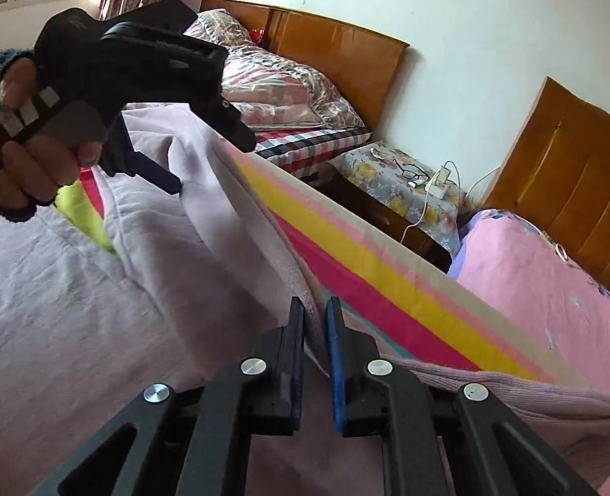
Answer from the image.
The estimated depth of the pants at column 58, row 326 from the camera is 180 mm.
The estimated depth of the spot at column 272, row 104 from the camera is 1105 mm.
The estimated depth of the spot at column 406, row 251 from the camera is 375 mm.
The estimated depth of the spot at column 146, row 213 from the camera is 266 mm.
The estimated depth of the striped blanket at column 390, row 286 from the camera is 318 mm.
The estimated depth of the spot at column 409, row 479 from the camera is 45 mm.
